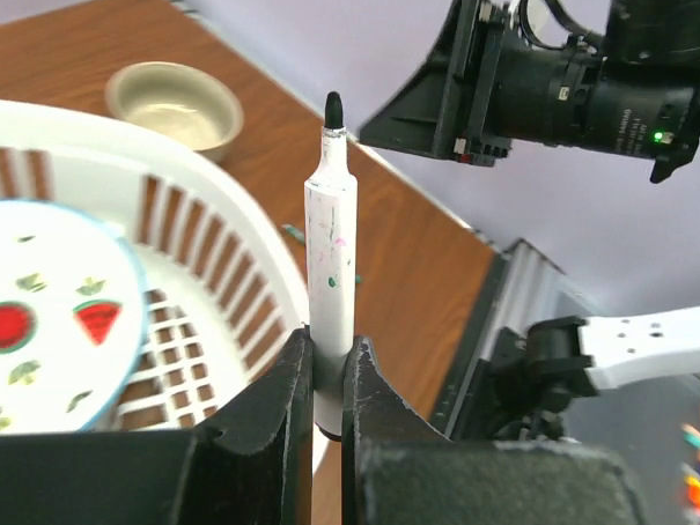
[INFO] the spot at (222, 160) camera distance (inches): 23.4
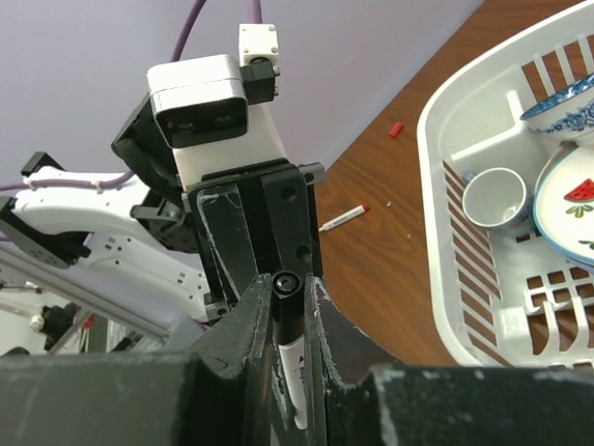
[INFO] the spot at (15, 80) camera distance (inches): 25.3
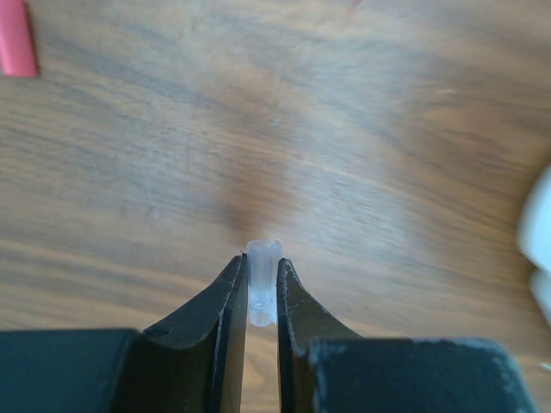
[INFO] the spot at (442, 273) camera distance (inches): 8.1
